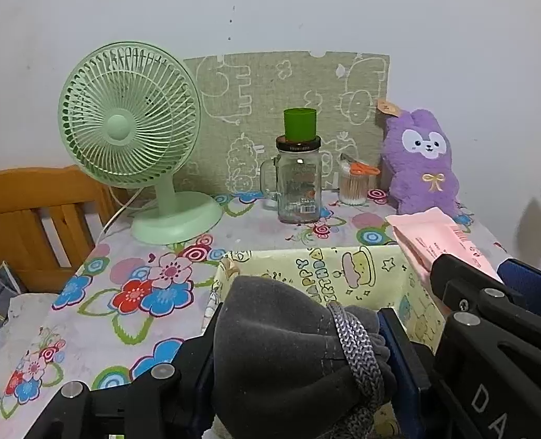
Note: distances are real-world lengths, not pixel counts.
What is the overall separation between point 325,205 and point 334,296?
0.30 metres

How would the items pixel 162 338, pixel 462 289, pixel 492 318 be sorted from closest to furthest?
1. pixel 492 318
2. pixel 462 289
3. pixel 162 338

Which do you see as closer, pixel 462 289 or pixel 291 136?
pixel 462 289

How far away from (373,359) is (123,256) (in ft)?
1.64

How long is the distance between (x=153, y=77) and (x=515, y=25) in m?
0.74

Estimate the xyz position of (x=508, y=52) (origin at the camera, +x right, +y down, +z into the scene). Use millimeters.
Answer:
(514, -382, 491)

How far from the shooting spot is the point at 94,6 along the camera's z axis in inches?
18.78

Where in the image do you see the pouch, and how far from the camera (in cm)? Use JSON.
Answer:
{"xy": [280, 364], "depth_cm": 7.5}

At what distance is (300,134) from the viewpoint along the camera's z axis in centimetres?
48.4

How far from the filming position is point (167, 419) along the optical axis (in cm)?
6.0

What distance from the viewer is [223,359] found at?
0.07 meters

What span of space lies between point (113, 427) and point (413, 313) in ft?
0.94

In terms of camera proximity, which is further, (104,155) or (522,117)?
(522,117)

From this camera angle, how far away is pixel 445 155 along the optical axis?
51.8cm

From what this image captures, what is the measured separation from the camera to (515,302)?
0.243ft

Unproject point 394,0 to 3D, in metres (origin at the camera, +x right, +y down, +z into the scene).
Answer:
(0.223, -0.425, 0.475)

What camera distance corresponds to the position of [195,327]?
352 millimetres

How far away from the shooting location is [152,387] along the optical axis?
0.07 m
